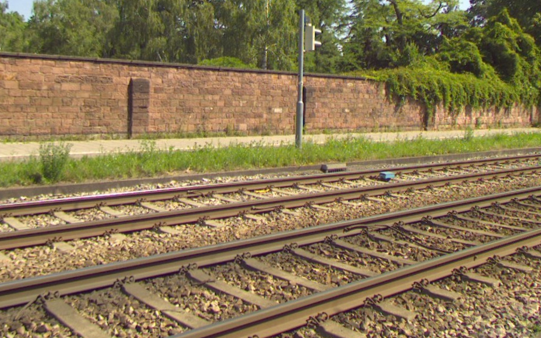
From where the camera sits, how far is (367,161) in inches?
524

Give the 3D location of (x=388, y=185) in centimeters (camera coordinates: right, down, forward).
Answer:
(196, 26, 997)

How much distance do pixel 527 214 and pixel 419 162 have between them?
20.5 ft

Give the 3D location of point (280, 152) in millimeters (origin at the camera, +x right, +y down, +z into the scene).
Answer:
(192, -332, 11946)

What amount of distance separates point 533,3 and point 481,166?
4123 centimetres

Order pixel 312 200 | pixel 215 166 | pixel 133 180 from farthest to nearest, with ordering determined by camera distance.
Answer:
pixel 215 166, pixel 133 180, pixel 312 200

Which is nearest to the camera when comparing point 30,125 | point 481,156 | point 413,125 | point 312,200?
point 312,200

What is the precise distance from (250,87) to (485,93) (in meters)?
15.5

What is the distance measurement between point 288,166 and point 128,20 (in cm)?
4093

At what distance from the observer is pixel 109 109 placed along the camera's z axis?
49.8 ft

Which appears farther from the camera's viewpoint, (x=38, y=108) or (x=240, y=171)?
(x=38, y=108)

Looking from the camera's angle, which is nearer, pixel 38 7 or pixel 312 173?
pixel 312 173

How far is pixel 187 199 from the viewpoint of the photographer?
339 inches

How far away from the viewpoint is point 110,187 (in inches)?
347

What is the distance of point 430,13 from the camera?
47.3 metres

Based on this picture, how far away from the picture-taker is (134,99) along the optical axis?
51.0 feet

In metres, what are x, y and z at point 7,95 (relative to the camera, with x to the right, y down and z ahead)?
(-6.20, -1.65, 13.25)

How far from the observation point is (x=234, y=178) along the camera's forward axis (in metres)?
10.4

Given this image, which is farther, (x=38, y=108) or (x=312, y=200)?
(x=38, y=108)

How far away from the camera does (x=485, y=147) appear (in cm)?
1744

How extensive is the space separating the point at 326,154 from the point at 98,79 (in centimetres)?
640

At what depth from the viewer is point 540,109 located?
117ft

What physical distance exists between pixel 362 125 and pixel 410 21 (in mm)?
25934
